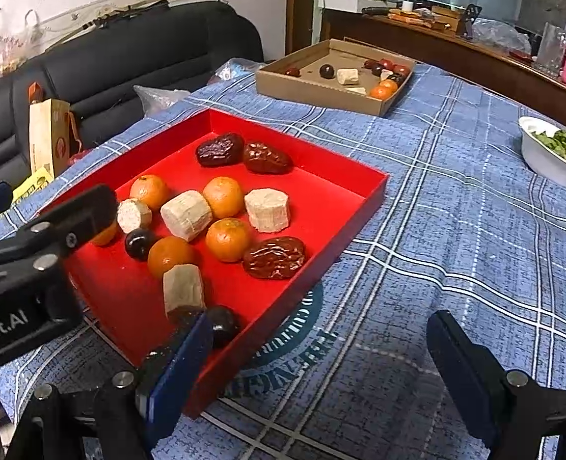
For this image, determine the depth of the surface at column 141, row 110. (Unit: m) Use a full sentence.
From the lens, the surface at column 141, row 110 is about 0.956 m away.
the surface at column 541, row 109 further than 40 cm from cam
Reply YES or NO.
YES
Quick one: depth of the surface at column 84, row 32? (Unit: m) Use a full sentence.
The surface at column 84, row 32 lies at roughly 0.861 m from the camera.
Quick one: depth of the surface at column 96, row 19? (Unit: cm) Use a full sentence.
The estimated depth of the surface at column 96, row 19 from the camera is 86.7 cm.
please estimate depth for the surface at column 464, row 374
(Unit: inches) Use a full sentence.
The camera sees the surface at column 464, row 374 at a depth of 2.8 in.
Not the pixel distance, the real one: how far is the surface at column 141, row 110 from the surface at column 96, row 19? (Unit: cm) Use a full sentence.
Measured point to point, the surface at column 141, row 110 and the surface at column 96, row 19 are 50.0 cm apart.
